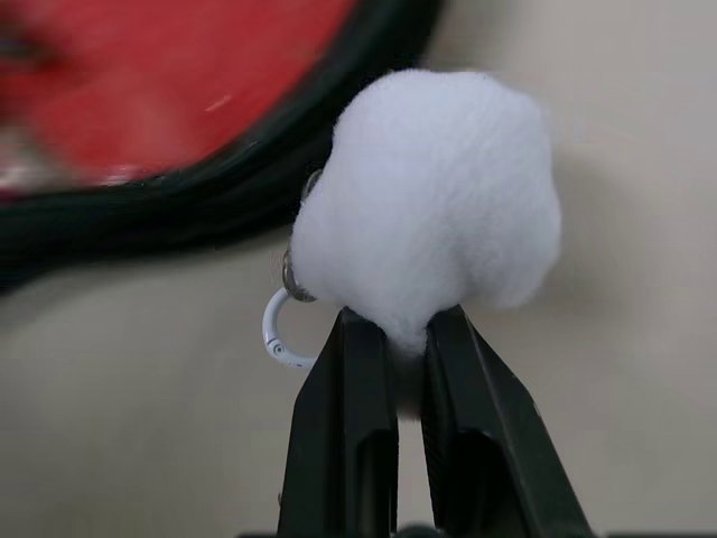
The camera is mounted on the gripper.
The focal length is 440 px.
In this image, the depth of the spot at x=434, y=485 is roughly 0.070 metres.
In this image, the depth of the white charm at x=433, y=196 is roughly 0.068 metres.
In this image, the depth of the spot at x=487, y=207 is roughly 0.071 metres.
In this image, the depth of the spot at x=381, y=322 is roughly 0.073 metres.
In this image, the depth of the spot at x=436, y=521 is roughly 0.072 metres.
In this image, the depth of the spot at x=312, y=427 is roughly 0.064 metres.
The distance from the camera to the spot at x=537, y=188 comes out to 0.075 metres.
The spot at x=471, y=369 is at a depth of 0.066 metres.
